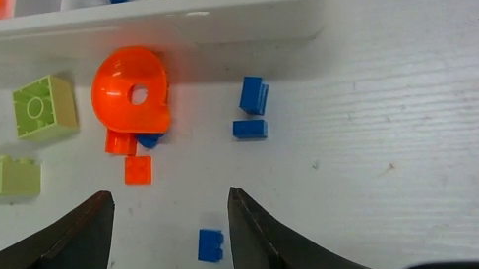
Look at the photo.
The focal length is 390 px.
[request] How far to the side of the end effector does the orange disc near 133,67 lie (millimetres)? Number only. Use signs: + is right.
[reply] -22
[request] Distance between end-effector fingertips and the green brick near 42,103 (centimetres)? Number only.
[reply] 12.3
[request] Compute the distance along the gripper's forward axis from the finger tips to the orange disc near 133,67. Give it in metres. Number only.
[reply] 0.092
